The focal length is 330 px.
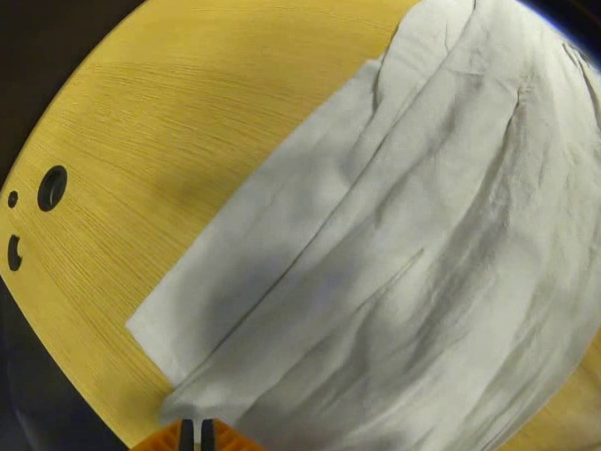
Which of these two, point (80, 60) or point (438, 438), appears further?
point (80, 60)

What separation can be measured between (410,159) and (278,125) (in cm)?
8.6

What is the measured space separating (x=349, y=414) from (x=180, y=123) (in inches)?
9.54

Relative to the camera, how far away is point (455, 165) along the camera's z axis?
156 mm

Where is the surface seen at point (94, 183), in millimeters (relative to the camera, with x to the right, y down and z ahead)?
(-168, -48, 228)

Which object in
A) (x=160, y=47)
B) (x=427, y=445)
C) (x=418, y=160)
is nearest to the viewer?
(x=427, y=445)

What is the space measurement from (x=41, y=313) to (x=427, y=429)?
0.31 meters

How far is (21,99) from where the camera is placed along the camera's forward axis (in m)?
0.24

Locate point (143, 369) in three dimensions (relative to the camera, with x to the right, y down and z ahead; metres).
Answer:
(-0.098, 0.106, 0.169)

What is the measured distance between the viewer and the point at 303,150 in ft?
0.63

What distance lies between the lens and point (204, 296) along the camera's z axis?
0.17m

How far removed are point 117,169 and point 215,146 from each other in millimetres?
90

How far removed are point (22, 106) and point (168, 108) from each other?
0.699 ft

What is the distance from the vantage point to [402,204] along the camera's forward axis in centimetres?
16.0

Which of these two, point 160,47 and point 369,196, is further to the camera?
point 160,47

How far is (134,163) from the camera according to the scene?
22.2 cm

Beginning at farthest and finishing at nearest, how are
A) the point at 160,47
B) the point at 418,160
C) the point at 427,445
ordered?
the point at 160,47 → the point at 418,160 → the point at 427,445

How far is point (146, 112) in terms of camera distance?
0.24m

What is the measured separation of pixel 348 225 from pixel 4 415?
1.583 feet

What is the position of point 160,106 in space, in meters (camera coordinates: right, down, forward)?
(-0.106, -0.119, 0.235)

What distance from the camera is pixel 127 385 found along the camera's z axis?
16.7 cm

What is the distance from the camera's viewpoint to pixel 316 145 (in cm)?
19.2

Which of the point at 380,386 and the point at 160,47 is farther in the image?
the point at 160,47
